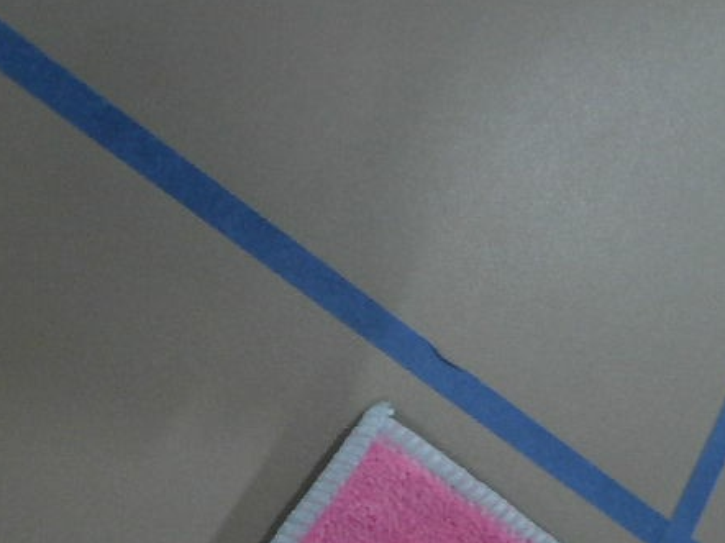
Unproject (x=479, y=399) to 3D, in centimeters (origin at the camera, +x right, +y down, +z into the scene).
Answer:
(3.4, 3.7, 22.0)

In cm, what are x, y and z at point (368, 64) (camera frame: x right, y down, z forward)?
(0.2, -5.9, 21.6)

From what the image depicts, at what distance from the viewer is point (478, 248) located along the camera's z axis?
0.223 meters

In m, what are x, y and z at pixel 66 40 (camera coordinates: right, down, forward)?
(-0.074, -0.058, 0.191)

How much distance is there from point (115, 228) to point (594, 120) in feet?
0.485

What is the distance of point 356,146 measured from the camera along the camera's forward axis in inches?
8.38

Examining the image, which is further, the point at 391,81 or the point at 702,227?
the point at 702,227

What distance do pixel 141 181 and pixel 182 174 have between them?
0.010 meters

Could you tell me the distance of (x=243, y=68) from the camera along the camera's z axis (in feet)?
0.670

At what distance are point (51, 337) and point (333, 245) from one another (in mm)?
75

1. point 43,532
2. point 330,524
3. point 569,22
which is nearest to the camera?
point 43,532

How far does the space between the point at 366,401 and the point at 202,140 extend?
8.3 centimetres

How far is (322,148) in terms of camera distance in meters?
0.210

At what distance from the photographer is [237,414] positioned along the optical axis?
0.653 ft

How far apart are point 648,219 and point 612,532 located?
98 millimetres

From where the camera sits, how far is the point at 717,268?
24.9 centimetres

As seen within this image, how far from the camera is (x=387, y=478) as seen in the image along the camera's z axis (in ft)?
0.689

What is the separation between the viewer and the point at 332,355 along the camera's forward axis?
0.681 ft

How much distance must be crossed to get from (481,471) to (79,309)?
118 millimetres

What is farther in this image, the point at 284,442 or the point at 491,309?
the point at 491,309

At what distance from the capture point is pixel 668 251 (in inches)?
9.60

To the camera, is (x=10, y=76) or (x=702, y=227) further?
(x=702, y=227)

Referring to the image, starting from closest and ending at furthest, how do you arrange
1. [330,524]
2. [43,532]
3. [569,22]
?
[43,532]
[330,524]
[569,22]
